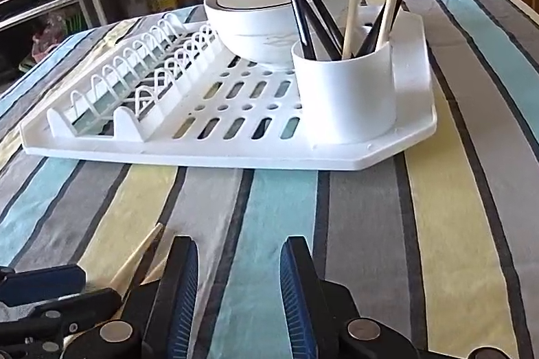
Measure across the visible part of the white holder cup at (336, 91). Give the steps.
Actual size: about 6.3 cm
Opposite edges: (299, 95), (394, 87)
Size in pixels = sqrt((394 - 299)^2 + (95 - 87)^2) = 95 px
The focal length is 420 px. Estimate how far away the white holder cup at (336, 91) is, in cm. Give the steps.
Depth = focal length * actual size / size in pixels = 420 * 6.3 / 95 = 27.9 cm
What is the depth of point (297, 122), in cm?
32.1
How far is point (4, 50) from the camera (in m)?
1.49
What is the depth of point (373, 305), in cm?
18.8
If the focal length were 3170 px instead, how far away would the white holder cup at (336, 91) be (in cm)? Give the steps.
Depth = focal length * actual size / size in pixels = 3170 * 6.3 / 95 = 210.2 cm
